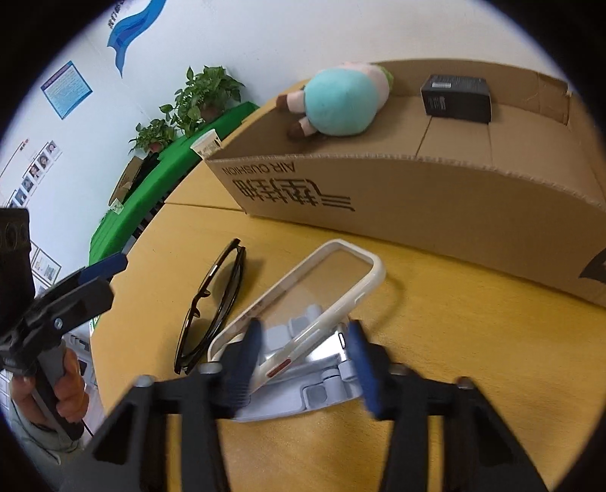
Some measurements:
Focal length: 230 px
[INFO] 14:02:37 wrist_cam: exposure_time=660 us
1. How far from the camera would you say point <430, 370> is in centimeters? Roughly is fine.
about 11 cm
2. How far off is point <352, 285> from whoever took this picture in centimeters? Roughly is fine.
about 17 cm
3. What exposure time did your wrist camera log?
The logged exposure time was 660 us.
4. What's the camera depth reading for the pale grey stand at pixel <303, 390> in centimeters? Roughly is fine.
about 13 cm
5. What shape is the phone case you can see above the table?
A rectangle with rounded corners
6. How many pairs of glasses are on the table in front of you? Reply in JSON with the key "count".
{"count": 1}
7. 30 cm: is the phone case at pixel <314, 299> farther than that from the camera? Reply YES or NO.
NO
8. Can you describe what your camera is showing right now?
A clear phone case with a pale rim is in front of your gripper above a wooden table, with black-framed glasses beside it and an open cardboard box holding a plush toy and a small black box behind.
